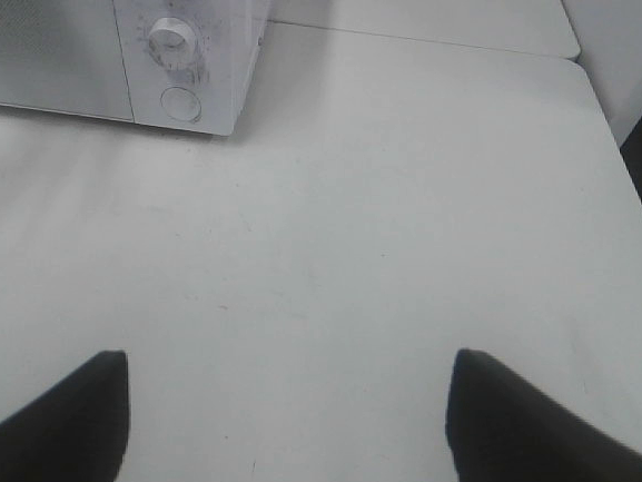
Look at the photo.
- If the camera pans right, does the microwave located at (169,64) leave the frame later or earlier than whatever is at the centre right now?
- Earlier.
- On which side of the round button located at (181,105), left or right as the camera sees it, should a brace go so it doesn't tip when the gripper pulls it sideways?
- Right.
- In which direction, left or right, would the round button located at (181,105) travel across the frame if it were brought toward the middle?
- Right.
